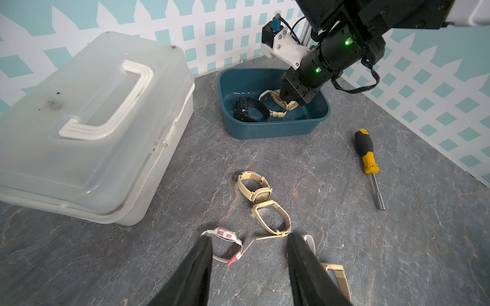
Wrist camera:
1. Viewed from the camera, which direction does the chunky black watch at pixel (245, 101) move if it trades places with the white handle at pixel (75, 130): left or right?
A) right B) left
B) left
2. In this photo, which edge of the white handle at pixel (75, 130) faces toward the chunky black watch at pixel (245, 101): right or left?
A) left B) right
B) right
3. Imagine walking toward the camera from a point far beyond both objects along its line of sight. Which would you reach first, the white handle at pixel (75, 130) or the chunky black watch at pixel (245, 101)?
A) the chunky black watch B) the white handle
A) the chunky black watch
